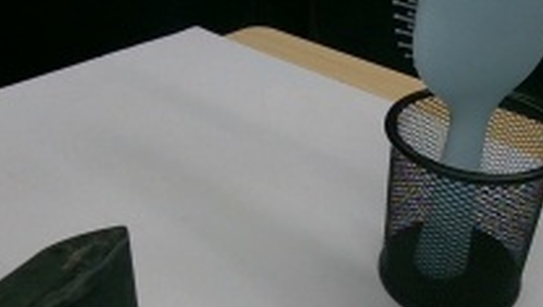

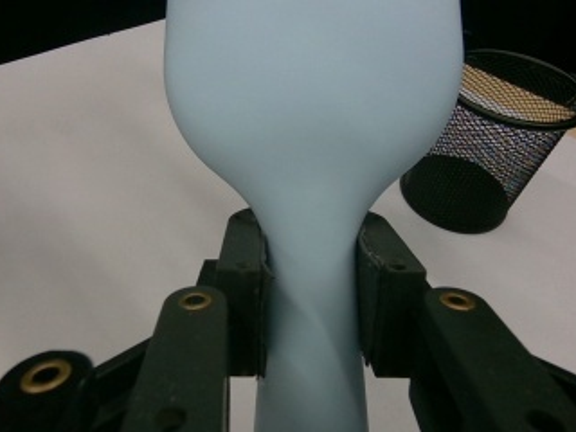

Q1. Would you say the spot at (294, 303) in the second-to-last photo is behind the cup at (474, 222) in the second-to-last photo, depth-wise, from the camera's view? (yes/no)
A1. yes

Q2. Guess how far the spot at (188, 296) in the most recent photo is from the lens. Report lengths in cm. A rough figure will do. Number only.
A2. 7

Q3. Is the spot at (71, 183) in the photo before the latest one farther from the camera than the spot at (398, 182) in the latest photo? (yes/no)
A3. yes

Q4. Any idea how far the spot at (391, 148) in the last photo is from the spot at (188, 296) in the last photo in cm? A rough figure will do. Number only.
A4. 5

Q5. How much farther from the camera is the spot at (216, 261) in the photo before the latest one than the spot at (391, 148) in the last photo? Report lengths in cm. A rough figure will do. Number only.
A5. 26

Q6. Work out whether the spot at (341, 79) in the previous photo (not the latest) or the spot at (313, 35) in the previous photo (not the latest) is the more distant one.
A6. spot at (313, 35) in the previous photo (not the latest)

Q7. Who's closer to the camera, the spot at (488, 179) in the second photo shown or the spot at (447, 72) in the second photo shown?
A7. spot at (447, 72) in the second photo shown

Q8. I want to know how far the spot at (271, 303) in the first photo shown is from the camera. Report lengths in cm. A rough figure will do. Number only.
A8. 30

